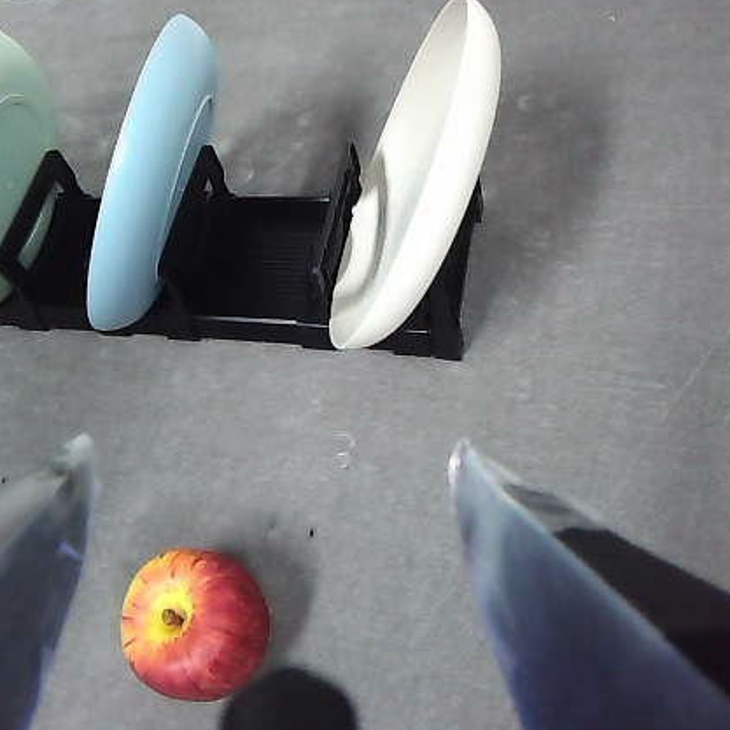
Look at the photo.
**How much lateral travel brings the tool tip in line with the light blue plate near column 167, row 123? Round it. Don't use digits.**
Two inches to the left

**How far ahead of your fingertips is the light blue plate, counting only the way the gripper faces? Round it. Don't use digits.**
Twelve inches

**How far forward along the tool axis does the round red-and-yellow apple sit relative to the gripper's fingertips? Round it. Don't use digits.**
Seven inches

